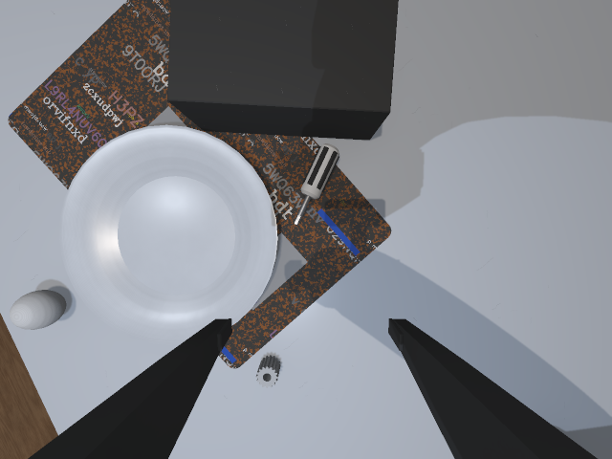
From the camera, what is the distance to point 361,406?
10.64 inches

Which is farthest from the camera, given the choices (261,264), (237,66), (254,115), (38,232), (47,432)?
(47,432)

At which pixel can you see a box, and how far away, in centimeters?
[283,65], 19.0 centimeters

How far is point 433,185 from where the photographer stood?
26.0 cm

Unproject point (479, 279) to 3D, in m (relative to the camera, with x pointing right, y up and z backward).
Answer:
(0.191, -0.055, -0.263)

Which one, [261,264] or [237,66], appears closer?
[237,66]

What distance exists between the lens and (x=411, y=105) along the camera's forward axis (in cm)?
25.7

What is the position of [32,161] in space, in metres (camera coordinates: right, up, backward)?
(-0.304, 0.076, -0.266)

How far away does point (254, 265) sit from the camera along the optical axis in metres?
0.251

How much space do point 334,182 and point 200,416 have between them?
0.307m

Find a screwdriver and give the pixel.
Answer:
(317, 175)

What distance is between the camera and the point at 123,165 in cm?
25.1

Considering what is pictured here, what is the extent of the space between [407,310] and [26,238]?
43.6 cm

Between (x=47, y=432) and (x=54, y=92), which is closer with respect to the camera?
(x=54, y=92)

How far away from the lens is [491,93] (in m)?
0.255

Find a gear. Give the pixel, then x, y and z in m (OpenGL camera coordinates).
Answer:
(270, 367), at (-0.037, -0.144, -0.249)

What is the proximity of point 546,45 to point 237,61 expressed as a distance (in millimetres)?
320

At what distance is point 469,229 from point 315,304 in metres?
0.188

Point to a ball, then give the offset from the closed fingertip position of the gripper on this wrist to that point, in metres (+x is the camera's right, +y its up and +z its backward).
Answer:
(37, 310), offset (-0.269, -0.032, -0.118)

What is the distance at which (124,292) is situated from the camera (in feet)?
0.850

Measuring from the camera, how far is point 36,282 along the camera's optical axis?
0.889 feet

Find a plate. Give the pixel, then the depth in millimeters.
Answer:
(167, 233), 262 millimeters
